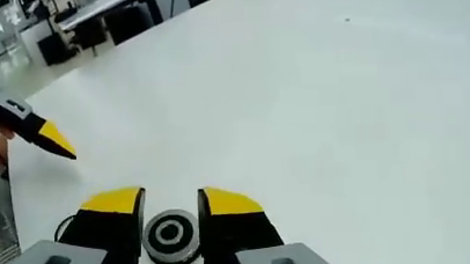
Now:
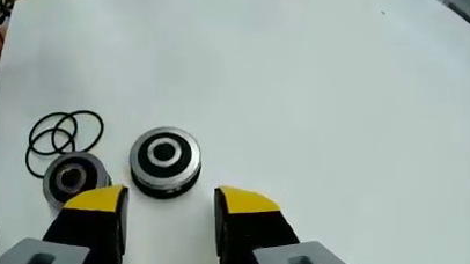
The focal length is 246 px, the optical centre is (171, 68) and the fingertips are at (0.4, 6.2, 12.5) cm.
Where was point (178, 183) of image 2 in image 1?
[184, 257]
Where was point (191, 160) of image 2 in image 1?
[193, 236]
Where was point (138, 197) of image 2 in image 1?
out of view
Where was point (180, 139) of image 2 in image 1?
[181, 219]
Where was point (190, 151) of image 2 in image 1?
[191, 228]
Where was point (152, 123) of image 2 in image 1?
[157, 203]
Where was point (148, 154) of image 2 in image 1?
[156, 236]
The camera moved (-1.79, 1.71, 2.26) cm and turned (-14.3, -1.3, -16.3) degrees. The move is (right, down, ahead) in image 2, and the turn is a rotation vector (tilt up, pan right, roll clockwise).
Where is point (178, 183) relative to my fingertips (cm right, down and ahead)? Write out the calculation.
In image 1: (184, 257)
Lens distortion: too large to triangulate
Estimated depth ~ 12.2 cm
Right of the camera ~ 0.4 cm
Down from the camera ~ 6.2 cm
Offset = (right, down, depth) - fingertips = (0.4, 6.2, 12.2) - (0.4, 6.2, 12.5) = (0.0, 0.0, -0.3) cm
Between the fingers? yes
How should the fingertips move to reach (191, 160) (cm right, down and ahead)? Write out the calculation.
In image 1: (193, 236)
Lens distortion: too large to triangulate
Estimated depth ~ 13.1 cm
Right of the camera ~ 1.1 cm
Down from the camera ~ 5.2 cm
Offset = (right, down, depth) - fingertips = (1.1, 5.2, 13.1) - (0.4, 6.2, 12.5) = (0.7, -1.0, 0.6) cm
Between the fingers? maybe
